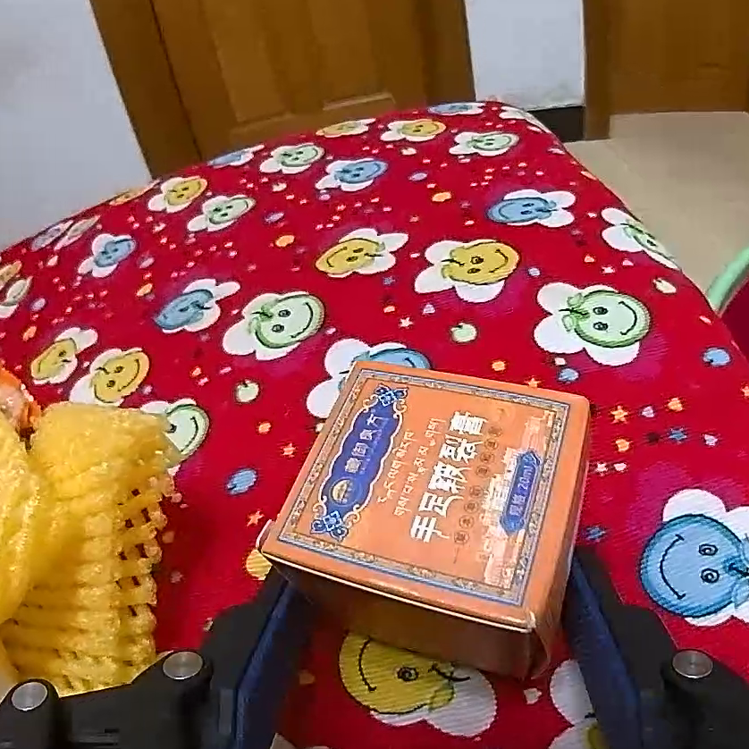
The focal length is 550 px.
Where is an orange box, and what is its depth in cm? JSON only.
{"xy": [428, 519], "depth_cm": 8.8}
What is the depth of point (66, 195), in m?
1.291
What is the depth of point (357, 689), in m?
0.112
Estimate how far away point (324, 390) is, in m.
0.171
